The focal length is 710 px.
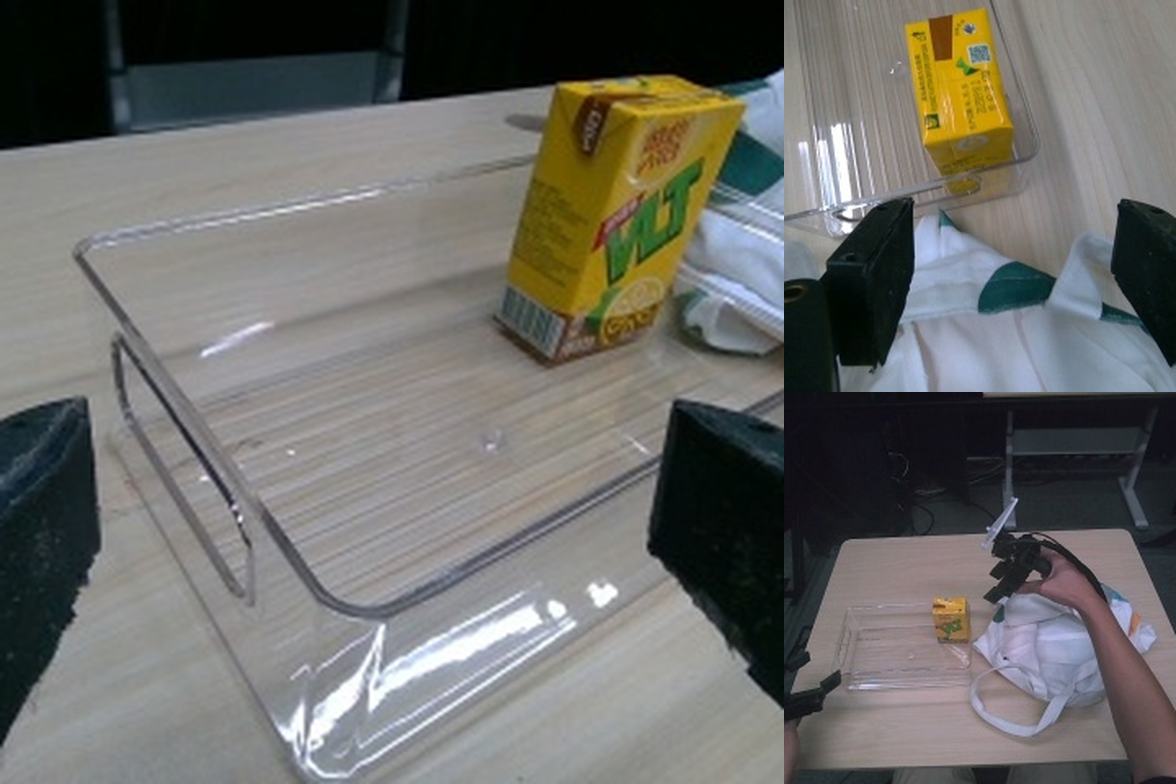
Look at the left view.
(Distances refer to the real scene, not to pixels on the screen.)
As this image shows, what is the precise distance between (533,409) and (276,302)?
0.12 m

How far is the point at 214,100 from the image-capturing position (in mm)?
1530

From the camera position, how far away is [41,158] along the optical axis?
1.478ft

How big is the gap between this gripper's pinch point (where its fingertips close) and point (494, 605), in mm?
69

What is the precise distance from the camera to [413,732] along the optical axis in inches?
7.65

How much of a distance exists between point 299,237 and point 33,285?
0.511 ft

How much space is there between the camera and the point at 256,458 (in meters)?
0.27

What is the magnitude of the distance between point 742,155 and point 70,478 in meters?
0.37

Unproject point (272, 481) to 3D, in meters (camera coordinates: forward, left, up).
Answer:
(0.257, 0.044, -0.033)

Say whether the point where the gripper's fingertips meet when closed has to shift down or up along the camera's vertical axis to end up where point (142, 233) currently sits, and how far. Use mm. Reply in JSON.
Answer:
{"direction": "up", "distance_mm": 60}

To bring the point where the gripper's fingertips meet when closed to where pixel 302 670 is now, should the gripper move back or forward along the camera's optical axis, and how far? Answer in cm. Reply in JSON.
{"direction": "forward", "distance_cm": 3.3}

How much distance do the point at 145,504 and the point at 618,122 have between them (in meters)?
0.22

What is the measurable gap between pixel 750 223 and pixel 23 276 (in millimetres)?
357

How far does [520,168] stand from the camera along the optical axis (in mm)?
316

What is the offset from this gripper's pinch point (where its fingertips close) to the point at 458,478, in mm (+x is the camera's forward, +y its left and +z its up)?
(158, -27, -25)

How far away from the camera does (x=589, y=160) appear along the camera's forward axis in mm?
282

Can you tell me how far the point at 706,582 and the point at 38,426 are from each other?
3.37 inches

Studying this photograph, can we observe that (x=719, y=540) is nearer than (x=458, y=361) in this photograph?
Yes

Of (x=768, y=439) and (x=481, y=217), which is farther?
(x=481, y=217)

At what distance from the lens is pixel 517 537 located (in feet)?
0.47

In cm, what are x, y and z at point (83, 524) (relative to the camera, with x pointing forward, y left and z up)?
(8.7, 4.0, -1.7)

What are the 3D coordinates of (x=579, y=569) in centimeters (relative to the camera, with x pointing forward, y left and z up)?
(18.8, -4.8, -4.6)

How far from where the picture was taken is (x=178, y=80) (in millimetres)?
1471

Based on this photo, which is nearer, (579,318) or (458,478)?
(458,478)

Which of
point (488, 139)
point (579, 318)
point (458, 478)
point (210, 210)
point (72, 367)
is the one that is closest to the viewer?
point (458, 478)

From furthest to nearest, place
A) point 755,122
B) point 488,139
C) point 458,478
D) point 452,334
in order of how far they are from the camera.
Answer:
1. point 488,139
2. point 755,122
3. point 452,334
4. point 458,478

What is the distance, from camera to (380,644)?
0.13 metres
